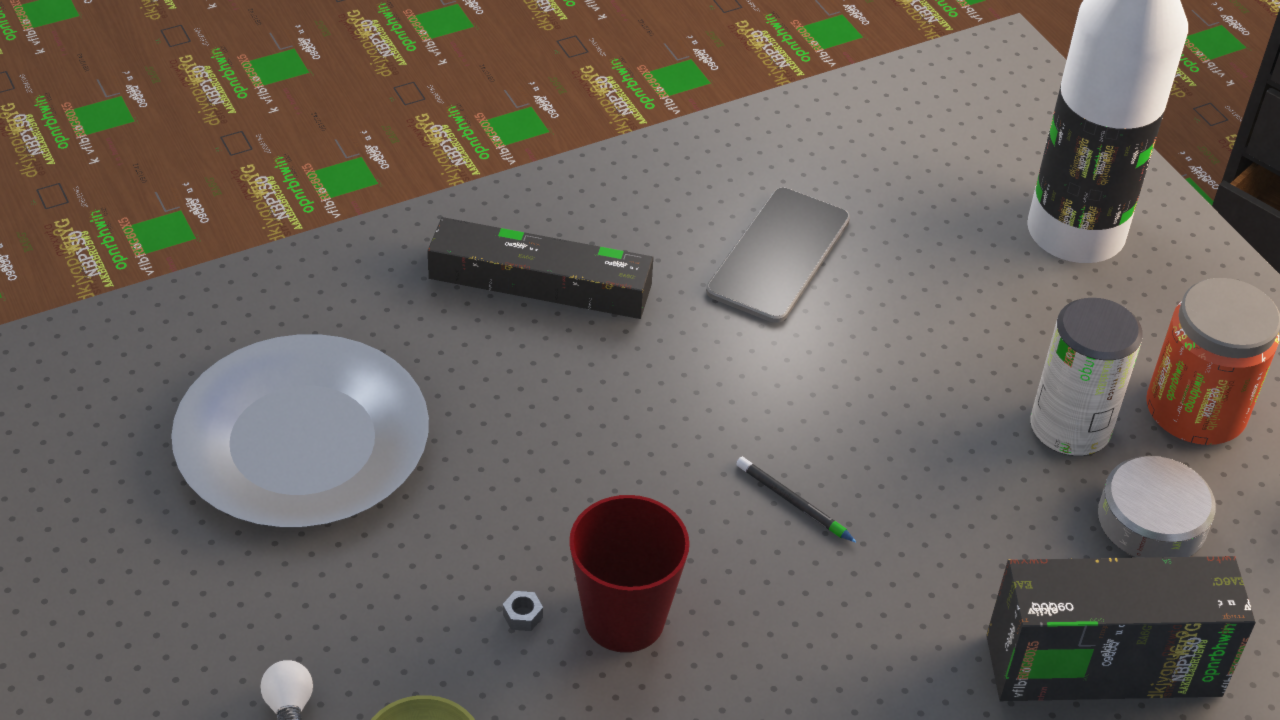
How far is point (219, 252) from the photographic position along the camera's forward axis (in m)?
2.972

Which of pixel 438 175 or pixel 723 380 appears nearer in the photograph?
pixel 723 380

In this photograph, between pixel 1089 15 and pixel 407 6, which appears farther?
pixel 407 6

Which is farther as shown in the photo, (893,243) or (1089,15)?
(893,243)

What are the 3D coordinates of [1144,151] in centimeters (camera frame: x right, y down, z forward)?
(42.2, -17.4, 174.0)

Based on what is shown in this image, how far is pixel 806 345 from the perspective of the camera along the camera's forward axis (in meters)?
1.741

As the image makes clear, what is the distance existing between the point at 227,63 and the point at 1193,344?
6.595 ft

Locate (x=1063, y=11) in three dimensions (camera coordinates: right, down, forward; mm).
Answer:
(700, -576, 3438)

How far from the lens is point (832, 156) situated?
1904 millimetres

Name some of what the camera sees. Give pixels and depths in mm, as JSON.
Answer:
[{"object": "cup", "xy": [627, 558], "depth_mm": 1540}, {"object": "can", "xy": [1156, 508], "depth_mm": 1592}]

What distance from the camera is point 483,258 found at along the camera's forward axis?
174.4 centimetres

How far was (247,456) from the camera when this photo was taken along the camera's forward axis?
162.8 cm

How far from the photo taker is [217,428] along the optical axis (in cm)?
164.1

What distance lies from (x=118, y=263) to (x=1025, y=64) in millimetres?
1463

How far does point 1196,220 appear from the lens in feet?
6.123

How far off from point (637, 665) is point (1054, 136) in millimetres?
595

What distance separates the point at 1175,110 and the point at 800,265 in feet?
5.485

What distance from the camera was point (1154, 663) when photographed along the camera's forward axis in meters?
1.481
